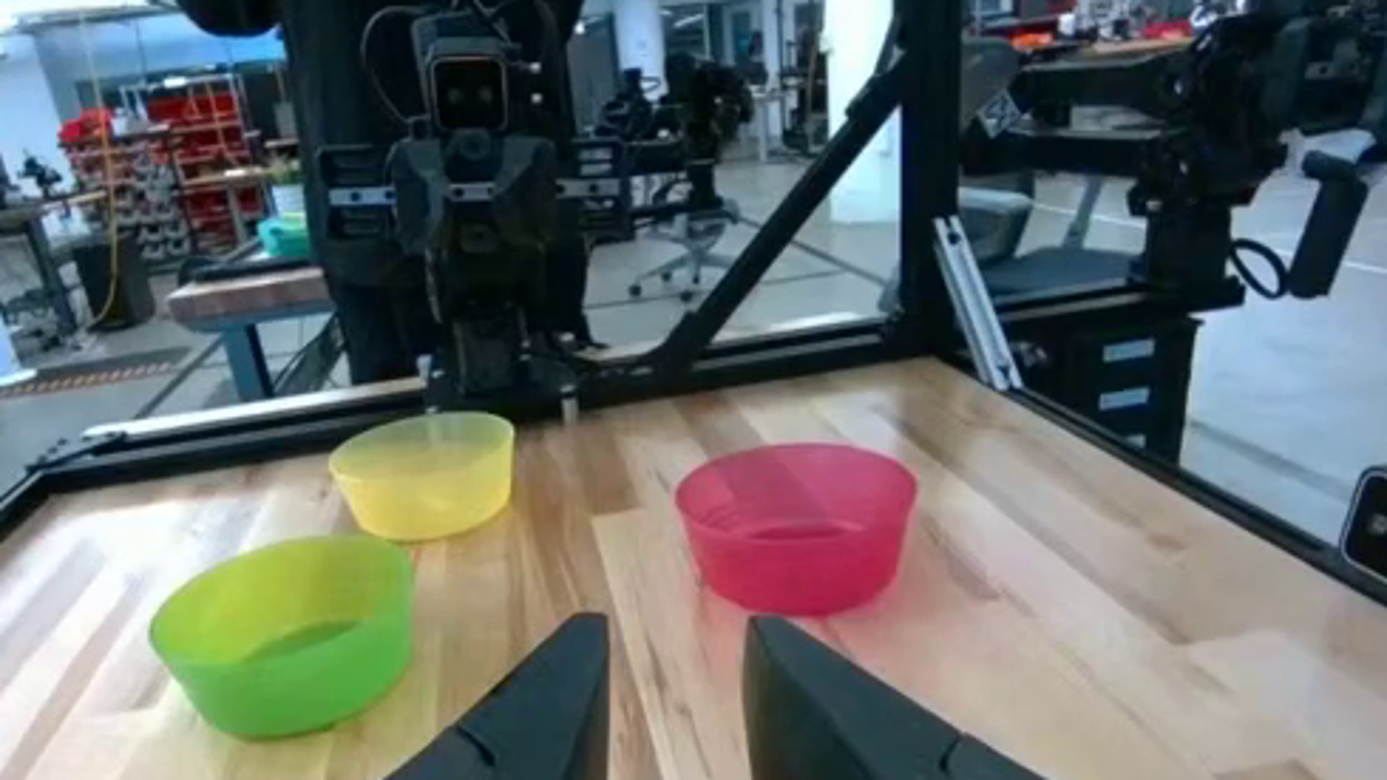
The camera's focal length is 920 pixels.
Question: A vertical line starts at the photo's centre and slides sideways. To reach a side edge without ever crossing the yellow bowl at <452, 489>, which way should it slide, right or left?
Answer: Right

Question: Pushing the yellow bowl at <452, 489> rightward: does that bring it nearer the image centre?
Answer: Yes

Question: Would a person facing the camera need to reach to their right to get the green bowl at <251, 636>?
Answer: Yes

